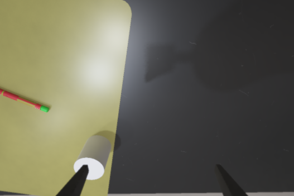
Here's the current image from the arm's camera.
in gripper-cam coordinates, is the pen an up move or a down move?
up

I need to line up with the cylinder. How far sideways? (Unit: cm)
left: 8.1 cm

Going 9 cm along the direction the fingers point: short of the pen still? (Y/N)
Y

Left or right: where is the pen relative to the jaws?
left

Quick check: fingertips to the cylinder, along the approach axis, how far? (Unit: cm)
approximately 8.4 cm

